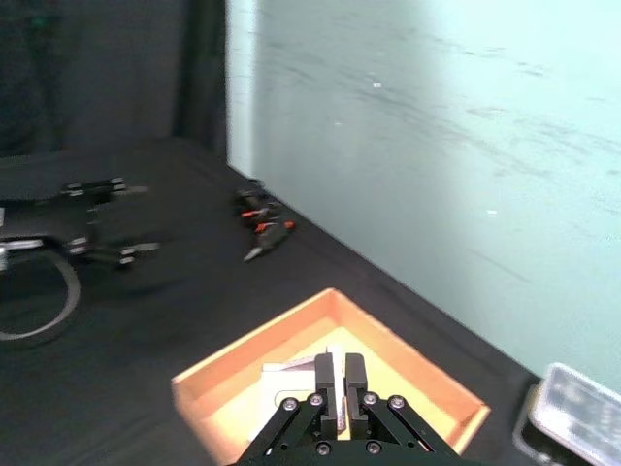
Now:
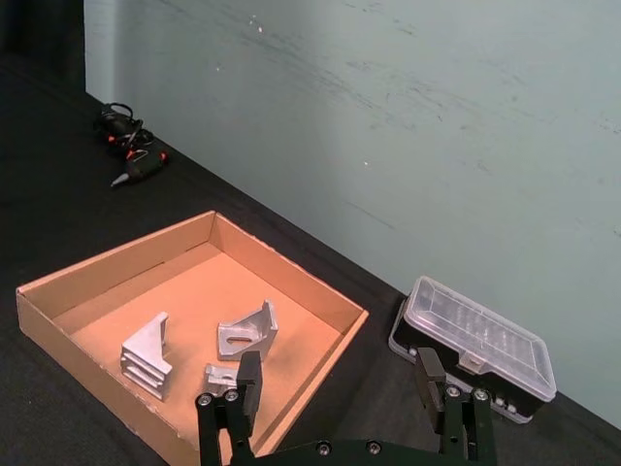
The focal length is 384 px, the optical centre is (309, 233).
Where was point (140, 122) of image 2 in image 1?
[269, 196]
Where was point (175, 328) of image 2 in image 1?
hidden
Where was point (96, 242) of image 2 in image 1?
[234, 318]
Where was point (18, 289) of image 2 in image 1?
[173, 379]
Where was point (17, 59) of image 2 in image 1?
[179, 141]
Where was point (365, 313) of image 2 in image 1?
[485, 408]
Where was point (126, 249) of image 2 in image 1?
[256, 335]
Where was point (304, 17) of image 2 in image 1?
[420, 70]
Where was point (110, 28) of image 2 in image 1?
[246, 95]
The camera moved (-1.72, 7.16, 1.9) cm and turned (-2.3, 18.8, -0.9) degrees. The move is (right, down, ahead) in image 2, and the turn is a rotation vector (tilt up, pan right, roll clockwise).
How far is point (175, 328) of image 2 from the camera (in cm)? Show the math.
Same point in image 1: hidden, so can't triangulate
Depth ≈ 32.3 cm
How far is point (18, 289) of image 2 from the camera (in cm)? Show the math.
Same point in image 1: (173, 379)
Lens distortion: small
With the camera's turn undone = (173, 379) rotated by (2.3, -18.8, 0.9) degrees = (7, 385)
Parallax in y = 385 − 289 = 96 px
Pixels from centre = 385 − 233 = 152 px
Depth = (focal length × move down − pixels from centre × move ahead) ÷ parallax = (384 × 7.16 − 152 × 1.9) ÷ 96 = (2749.44 − 288.8) ÷ 96 = 2460.64 ÷ 96 = 25.6 cm
